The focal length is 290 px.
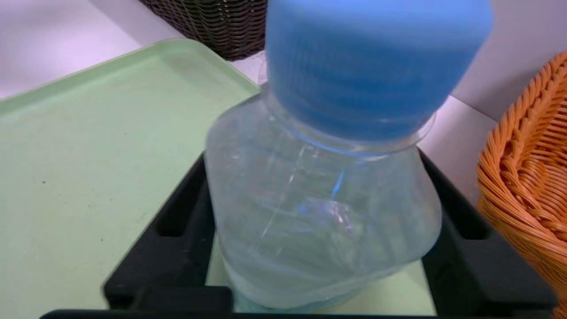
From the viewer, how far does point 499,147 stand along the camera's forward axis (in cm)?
14.7

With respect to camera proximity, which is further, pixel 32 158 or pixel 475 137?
pixel 475 137

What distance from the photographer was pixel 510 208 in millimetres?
127

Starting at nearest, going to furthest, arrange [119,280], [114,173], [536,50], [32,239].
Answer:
[119,280]
[32,239]
[114,173]
[536,50]

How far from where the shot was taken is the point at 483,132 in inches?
11.10

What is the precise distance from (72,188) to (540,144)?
0.372 m

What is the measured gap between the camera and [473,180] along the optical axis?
244mm

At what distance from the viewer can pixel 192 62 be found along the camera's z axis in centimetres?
30.0

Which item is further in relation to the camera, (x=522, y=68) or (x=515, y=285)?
(x=522, y=68)

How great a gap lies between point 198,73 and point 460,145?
264 millimetres

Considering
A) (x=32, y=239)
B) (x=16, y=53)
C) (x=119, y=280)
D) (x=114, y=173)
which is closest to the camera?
(x=119, y=280)

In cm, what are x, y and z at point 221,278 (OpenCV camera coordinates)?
(-3.9, 7.1, 17.3)

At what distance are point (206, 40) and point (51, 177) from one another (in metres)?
0.185

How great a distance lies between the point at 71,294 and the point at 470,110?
1.213 feet

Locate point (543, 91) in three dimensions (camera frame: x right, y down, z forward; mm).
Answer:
(162, -44, 179)

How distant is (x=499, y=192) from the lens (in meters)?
0.132

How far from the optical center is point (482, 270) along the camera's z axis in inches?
2.59

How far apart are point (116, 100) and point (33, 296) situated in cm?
16.4

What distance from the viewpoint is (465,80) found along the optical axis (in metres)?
0.293

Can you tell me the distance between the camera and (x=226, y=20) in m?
0.263

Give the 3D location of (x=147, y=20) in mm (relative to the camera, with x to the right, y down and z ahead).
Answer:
(-168, -170, 345)

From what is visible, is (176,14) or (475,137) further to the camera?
(176,14)
